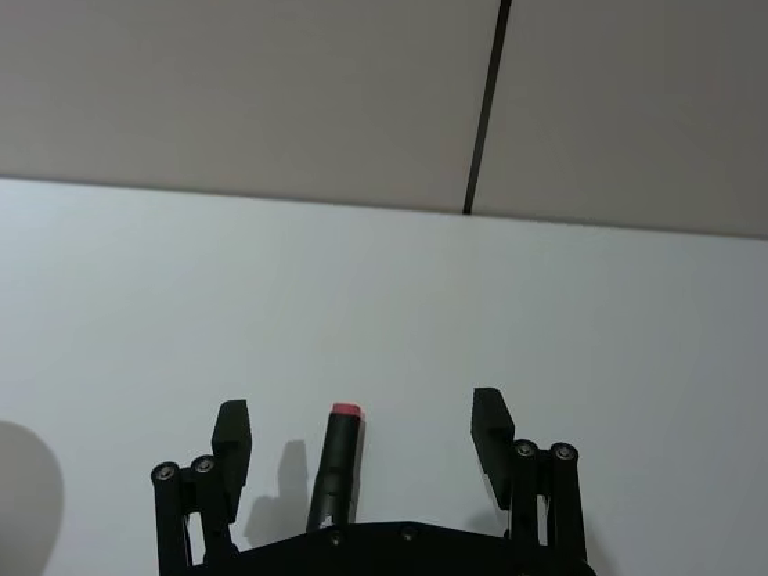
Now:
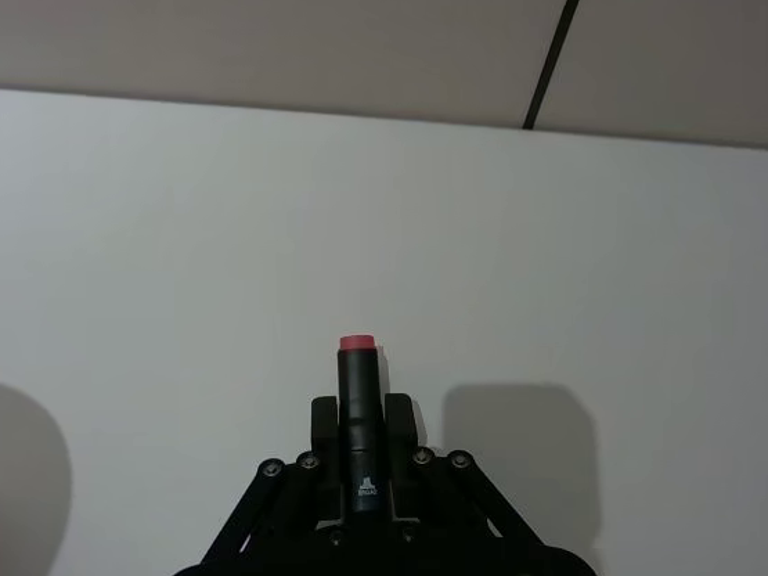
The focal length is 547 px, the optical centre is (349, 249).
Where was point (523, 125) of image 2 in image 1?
[463, 210]
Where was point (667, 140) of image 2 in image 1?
[581, 224]
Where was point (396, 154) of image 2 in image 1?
[356, 232]
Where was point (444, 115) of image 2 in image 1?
[398, 201]
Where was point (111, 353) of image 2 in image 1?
[105, 393]
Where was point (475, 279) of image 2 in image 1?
[417, 335]
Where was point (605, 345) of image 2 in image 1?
[525, 392]
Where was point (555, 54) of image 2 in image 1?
[479, 154]
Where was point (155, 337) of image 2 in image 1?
[144, 379]
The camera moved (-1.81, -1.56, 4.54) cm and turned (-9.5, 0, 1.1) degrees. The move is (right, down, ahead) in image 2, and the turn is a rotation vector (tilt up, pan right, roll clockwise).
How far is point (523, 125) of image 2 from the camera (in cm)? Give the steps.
Same point in image 1: (463, 210)
Lens distortion: small
Corrected for the turn = (463, 210) rotated by (9.5, 0, -1.1) degrees = (464, 115)
Shift in x = 464 − 523 = -59 px
Pixels from centre = 464 − 349 = 115 px
Depth = (focal length × move right − pixels from centre × move ahead) / shift = (547 × (-1.81) − 115 × 4.54) / (-59) = (-990.07 − 522.1) / (-59) = -1512.17 / (-59) = 25.6 cm
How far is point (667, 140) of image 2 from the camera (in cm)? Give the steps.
Same point in image 1: (581, 224)
Lens distortion: small
Corrected for the turn = (581, 224) rotated by (9.5, 0, -1.1) degrees = (585, 127)
Shift in x = 585 − 667 = -82 px
Pixels from centre = 585 − 349 = 236 px
Depth = (focal length × move right − pixels from centre × move ahead) / shift = (547 × (-1.81) − 236 × 4.54) / (-82) = (-990.07 − 1071.44) / (-82) = -2061.51 / (-82) = 25.1 cm
